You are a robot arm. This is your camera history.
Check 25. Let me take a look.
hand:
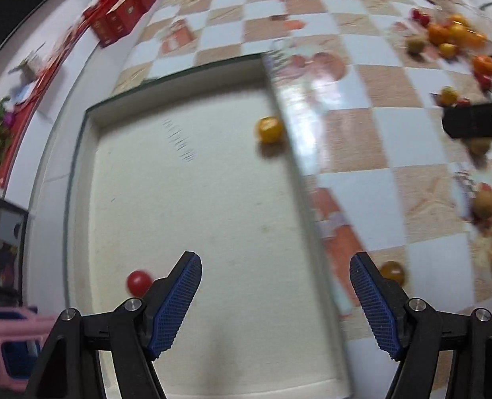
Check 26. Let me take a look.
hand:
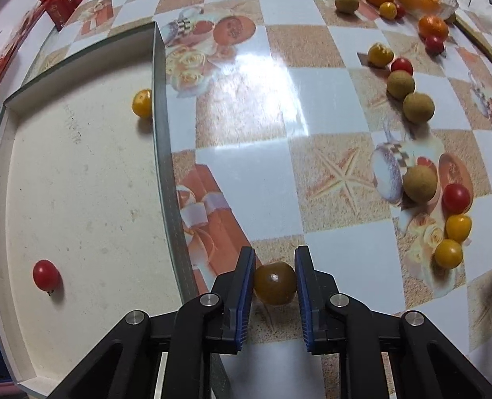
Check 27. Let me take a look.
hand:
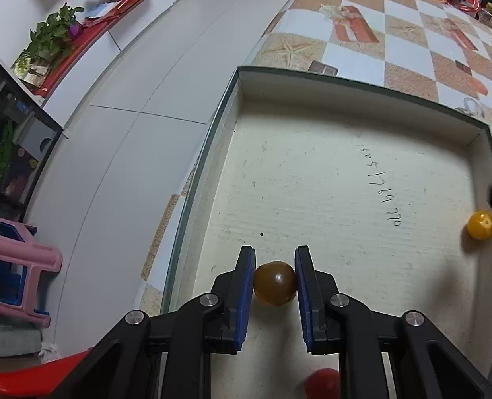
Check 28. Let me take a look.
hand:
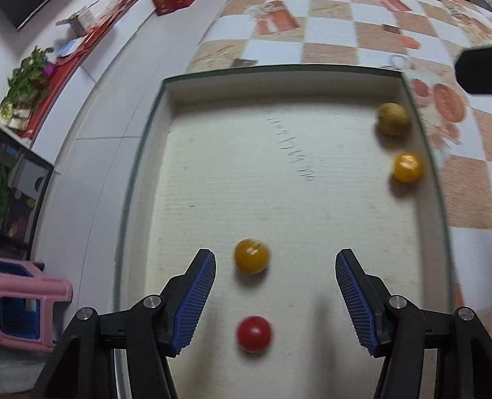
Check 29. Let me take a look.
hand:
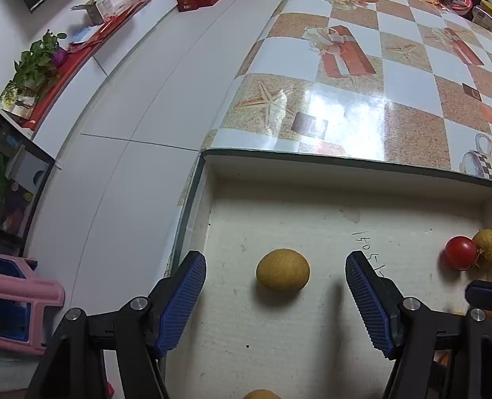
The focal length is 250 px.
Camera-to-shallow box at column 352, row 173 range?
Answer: 12.9 centimeters
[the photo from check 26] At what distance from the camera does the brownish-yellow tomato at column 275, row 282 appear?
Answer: 11.1 centimeters
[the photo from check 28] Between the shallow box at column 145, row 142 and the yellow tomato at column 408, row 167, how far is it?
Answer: 19.3 centimeters
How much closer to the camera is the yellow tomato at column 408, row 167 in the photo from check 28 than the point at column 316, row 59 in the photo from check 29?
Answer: 6.0 centimeters
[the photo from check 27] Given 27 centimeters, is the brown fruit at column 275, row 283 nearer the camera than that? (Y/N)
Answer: Y
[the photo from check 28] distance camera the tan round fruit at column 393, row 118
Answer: 15.2 centimeters
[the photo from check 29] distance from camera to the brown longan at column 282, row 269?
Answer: 11.5 centimeters
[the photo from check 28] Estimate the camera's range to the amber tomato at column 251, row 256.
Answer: 14.5 centimeters
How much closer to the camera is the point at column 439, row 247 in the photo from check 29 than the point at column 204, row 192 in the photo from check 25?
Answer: 7.9 centimeters
